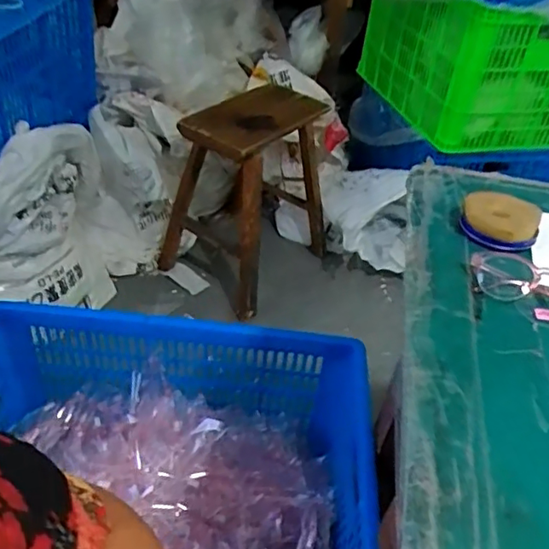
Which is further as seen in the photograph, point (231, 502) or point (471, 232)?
point (231, 502)

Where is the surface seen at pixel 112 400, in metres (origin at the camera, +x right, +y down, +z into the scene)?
(-0.295, 0.229, 1.039)

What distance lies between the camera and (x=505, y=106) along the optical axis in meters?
1.506

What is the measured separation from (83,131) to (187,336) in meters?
0.594

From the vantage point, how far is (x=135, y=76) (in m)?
1.610

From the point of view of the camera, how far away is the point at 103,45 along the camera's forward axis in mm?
1585

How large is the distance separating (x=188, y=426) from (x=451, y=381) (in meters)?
0.671

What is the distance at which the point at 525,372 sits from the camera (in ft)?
1.430

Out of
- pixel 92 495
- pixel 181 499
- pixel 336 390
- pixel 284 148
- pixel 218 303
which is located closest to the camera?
pixel 92 495

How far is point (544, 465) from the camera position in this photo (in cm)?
37.3

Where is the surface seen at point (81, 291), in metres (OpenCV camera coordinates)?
(-0.480, 0.041, 1.416)

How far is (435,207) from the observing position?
603 millimetres

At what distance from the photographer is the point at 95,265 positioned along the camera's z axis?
146.8cm

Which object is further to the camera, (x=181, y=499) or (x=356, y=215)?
(x=356, y=215)

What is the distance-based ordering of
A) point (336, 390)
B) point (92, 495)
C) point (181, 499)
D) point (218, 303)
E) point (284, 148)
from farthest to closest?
point (284, 148)
point (218, 303)
point (336, 390)
point (181, 499)
point (92, 495)

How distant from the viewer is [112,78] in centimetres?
165.1

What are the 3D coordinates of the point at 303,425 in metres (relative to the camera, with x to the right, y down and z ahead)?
(0.058, 0.297, 1.117)

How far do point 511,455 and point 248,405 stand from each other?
763mm

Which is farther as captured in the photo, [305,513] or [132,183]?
[132,183]

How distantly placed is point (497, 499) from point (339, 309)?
1221 millimetres

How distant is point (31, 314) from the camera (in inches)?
37.52

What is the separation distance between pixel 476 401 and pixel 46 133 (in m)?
1.030

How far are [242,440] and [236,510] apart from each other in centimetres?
12.5
